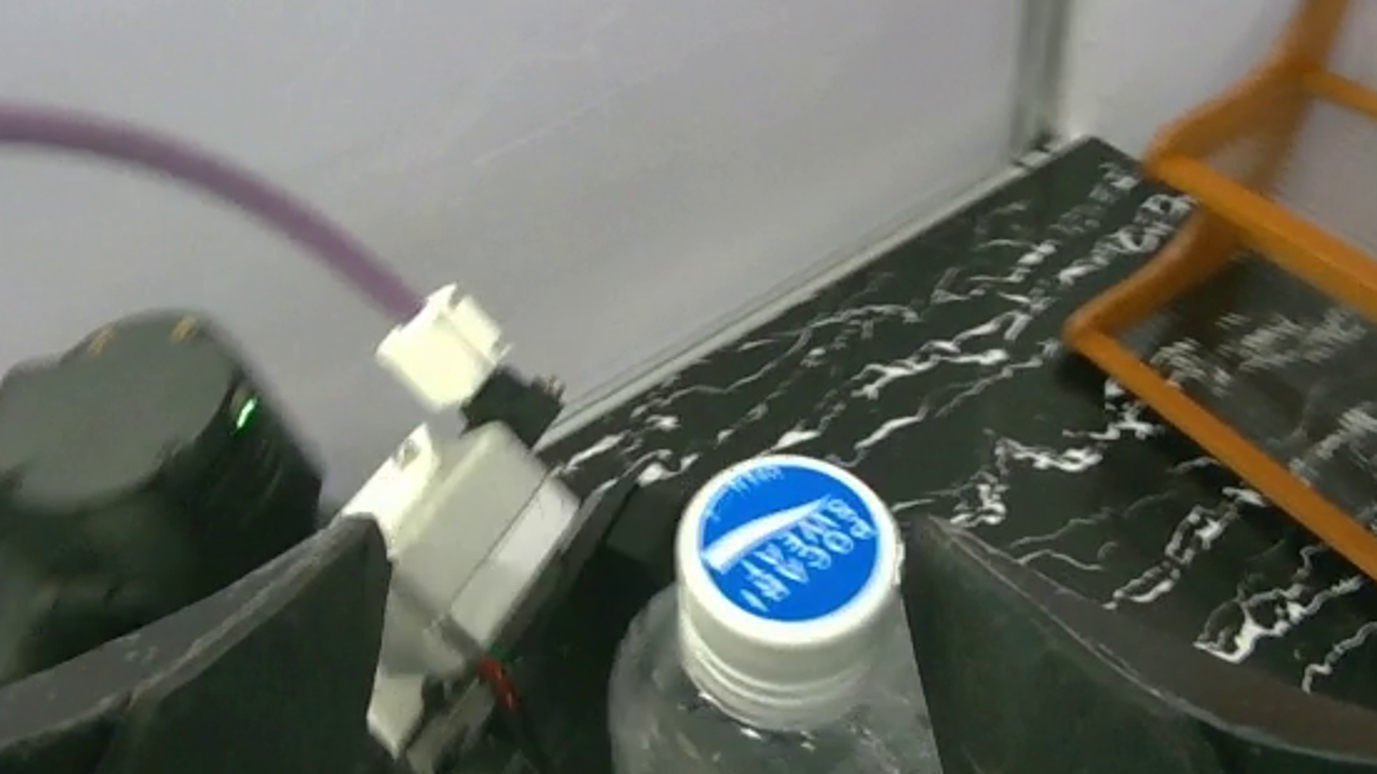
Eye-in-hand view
Q: Is the white cap at (x=787, y=548) more than 7 centimeters in width? Return JSON.
A: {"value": false}
Q: Need the farther of the bottle at (x=777, y=767) and the white cap at (x=787, y=548) from the camera. Return JSON.
A: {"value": "bottle"}
